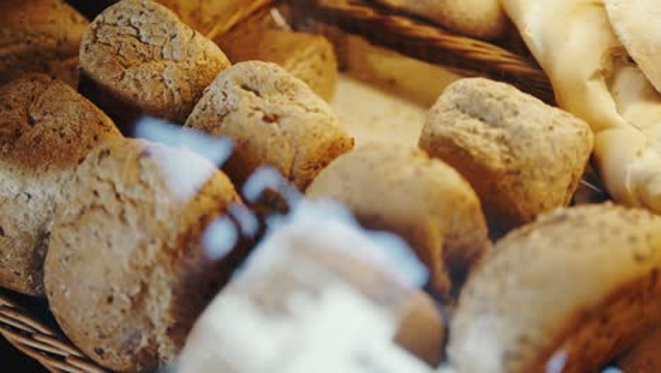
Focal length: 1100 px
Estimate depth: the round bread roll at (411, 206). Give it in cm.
50.7
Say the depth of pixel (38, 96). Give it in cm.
62.2
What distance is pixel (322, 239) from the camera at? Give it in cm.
50.6
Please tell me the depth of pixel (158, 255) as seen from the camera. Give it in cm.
51.7
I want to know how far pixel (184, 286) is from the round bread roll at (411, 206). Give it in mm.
116
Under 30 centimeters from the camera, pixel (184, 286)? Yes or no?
no
